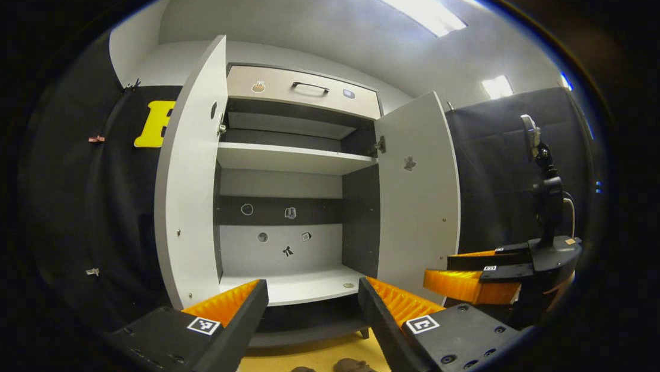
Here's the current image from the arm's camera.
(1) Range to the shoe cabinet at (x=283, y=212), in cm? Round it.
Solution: Roughly 71 centimetres.
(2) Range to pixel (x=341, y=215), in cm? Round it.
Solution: Roughly 81 centimetres.
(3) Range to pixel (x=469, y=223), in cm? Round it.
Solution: Roughly 69 centimetres.
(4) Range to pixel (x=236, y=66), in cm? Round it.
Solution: Roughly 46 centimetres.
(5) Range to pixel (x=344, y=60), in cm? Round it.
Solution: Roughly 182 centimetres.
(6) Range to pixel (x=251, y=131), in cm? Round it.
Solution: Roughly 71 centimetres.
